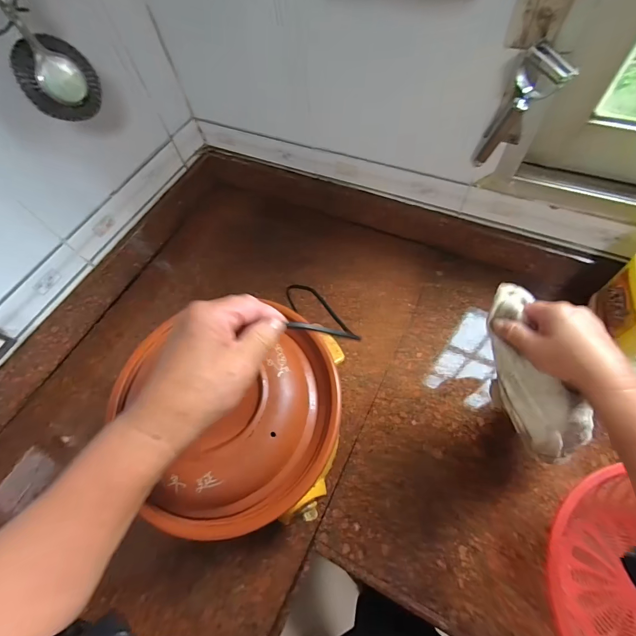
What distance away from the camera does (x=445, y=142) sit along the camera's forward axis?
0.540 metres

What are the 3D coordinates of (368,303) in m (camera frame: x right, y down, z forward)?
(0.100, -0.029, 0.654)

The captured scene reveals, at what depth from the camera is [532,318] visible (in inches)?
13.97

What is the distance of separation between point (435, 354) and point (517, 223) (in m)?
0.262

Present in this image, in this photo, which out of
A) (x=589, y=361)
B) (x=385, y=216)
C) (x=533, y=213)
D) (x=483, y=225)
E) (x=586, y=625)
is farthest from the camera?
(x=385, y=216)

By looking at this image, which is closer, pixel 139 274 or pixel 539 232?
pixel 539 232

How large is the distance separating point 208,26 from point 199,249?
1.305 feet

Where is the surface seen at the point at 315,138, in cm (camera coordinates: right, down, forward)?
(-0.6, -35.0, 65.0)

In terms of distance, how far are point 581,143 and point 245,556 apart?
111.9 centimetres

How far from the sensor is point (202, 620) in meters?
0.452

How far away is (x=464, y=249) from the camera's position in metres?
0.644

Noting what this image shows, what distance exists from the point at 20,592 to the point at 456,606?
0.487 metres

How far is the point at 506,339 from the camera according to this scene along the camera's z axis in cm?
36.7

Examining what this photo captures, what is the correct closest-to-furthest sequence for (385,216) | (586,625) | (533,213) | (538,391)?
(538,391) → (586,625) → (533,213) → (385,216)

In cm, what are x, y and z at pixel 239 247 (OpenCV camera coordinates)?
(-17.3, -15.7, 74.0)

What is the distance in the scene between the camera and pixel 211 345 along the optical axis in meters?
0.211

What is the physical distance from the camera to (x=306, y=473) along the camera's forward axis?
33.6 centimetres

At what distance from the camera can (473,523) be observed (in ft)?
1.569

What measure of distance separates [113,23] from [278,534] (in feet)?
2.720

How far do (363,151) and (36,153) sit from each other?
0.535m

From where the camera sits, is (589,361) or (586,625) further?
(586,625)

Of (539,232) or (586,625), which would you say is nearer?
(586,625)

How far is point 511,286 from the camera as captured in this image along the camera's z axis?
382mm
